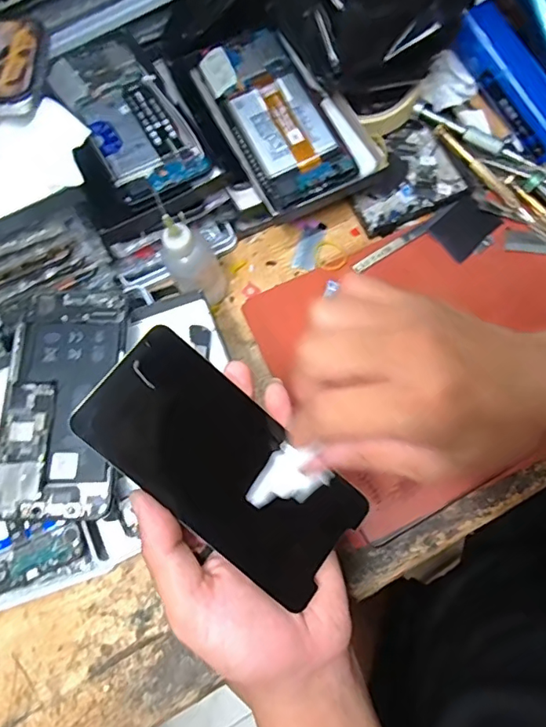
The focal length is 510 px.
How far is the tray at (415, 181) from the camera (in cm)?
43.7
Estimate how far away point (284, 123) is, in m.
0.403
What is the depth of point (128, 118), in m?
0.397
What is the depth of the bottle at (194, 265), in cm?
37.7
